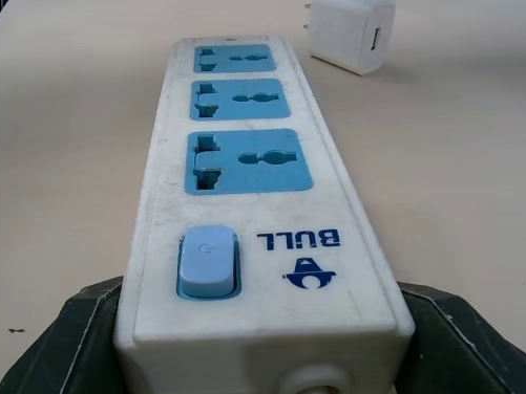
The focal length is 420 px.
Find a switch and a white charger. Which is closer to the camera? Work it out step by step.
Switch: pixel (208, 246), depth ≈ 8.2 cm
White charger: pixel (348, 30), depth ≈ 21.2 cm
Depths: 8.2 < 21.2
Answer: switch
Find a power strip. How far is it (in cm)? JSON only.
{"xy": [261, 298], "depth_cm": 7.7}
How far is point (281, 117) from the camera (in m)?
0.129
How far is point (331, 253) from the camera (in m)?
0.085
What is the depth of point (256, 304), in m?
0.076
